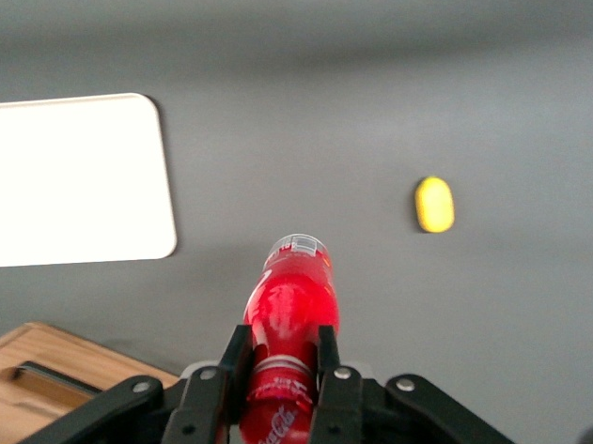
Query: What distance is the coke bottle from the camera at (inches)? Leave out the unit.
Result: 6.7
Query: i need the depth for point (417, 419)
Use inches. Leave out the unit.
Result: 3.6
